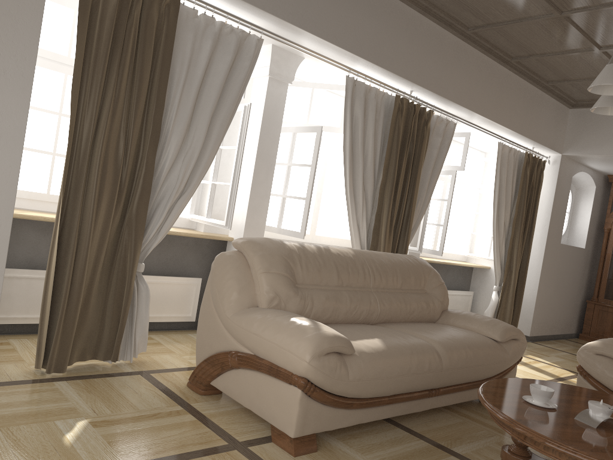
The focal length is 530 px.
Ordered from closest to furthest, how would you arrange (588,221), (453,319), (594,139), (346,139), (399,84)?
(453,319), (346,139), (399,84), (594,139), (588,221)

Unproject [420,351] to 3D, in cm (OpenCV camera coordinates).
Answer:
(63, 67, 292)

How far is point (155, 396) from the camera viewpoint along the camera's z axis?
2.79 metres

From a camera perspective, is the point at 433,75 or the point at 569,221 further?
the point at 569,221

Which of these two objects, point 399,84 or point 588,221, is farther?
point 588,221

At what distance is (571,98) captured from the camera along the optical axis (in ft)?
20.0

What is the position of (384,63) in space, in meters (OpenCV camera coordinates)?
(0.61, -1.30, 4.15)

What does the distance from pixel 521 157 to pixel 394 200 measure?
239 centimetres

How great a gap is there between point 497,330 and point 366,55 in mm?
2205

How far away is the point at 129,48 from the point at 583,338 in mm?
6938

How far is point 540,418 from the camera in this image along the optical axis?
222cm

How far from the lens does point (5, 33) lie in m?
2.45

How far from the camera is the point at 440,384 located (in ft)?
9.94

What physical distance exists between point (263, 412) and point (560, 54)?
4188 mm

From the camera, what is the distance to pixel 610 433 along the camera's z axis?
7.10 feet

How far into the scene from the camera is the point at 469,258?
718 centimetres

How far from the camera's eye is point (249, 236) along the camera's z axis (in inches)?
164

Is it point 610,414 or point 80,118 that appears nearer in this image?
point 610,414

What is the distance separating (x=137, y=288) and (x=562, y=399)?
2420 mm

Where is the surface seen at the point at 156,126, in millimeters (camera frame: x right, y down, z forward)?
(-875, -606, 3097)

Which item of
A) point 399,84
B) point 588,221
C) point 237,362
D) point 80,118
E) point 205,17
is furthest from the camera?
point 588,221

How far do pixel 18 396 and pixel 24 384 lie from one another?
17 cm

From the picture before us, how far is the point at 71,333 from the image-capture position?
114 inches
